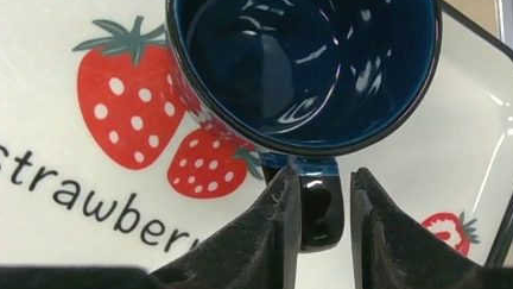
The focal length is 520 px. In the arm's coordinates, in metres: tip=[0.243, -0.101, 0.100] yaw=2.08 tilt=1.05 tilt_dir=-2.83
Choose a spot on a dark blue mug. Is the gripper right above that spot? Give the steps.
Dark blue mug: at (304, 26)
Spot straight below the gripper: (323, 177)
Offset right in the image: about 0.006 m (as if seen from straight overhead; perspective puts the point's pixel left of the landing spot)
Offset up in the image: about 0.057 m
Image right, in the arm's axes = (cos(yaw), sin(yaw)) = (cos(2.08), sin(2.08)) = (-0.487, 0.873)
Image up, in the arm's axes = (-sin(yaw), cos(yaw)) = (-0.873, -0.487)
Move = offset right * image right + offset up * image up = 0.006 * (-0.487, 0.873) + 0.057 * (-0.873, -0.487) = (-0.053, -0.023) m
Target = tip + move = (0.243, -0.101) + (-0.053, -0.023) = (0.190, -0.124) m
Distance to move = sqrt((-0.053)^2 + (-0.023)^2) = 0.058 m
Lined up (within 0.02 m)? 0.058 >= 0.02, so no
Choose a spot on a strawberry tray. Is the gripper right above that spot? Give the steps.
Strawberry tray: at (4, 157)
Spot straight below the gripper: (323, 177)
Offset right in the image: about -0.103 m
Offset up in the image: about 0.010 m
Image right, in the arm's axes = (cos(yaw), sin(yaw)) = (cos(2.08), sin(2.08)) = (-0.487, 0.873)
Image up, in the arm's axes = (-sin(yaw), cos(yaw)) = (-0.873, -0.487)
Move = offset right * image right + offset up * image up = -0.103 * (-0.487, 0.873) + 0.010 * (-0.873, -0.487) = (0.041, -0.095) m
Target = tip + move = (0.243, -0.101) + (0.041, -0.095) = (0.284, -0.196) m
Distance to move = sqrt(0.041^2 + (-0.095)^2) = 0.103 m
Lined up (within 0.02 m)? 0.103 >= 0.02, so no
